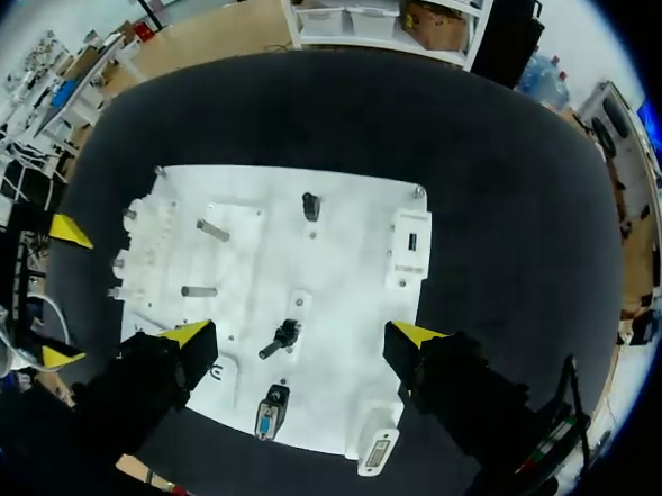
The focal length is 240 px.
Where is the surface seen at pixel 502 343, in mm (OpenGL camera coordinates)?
(169, -93, -173)

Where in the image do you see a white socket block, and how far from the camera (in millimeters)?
[410,248], 166 millimeters

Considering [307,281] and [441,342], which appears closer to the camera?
[441,342]

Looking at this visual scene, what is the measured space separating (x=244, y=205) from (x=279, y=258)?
6.1cm

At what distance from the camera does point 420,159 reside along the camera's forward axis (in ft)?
0.69

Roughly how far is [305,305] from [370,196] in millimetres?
105

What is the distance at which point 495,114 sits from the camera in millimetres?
215

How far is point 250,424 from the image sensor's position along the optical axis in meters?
0.16

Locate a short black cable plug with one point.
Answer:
(281, 339)

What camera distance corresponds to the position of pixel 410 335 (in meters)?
0.10

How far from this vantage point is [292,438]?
159 millimetres

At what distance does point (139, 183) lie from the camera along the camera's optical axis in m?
0.23

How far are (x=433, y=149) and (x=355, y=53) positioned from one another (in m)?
0.19

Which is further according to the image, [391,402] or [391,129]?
[391,129]

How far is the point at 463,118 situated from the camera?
0.22m

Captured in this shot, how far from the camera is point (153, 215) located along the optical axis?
0.18m

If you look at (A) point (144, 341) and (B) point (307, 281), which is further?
(B) point (307, 281)

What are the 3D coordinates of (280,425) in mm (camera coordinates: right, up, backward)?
(-34, -131, -135)

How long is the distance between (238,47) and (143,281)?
1.60 metres

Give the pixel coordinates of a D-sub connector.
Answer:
(377, 452)
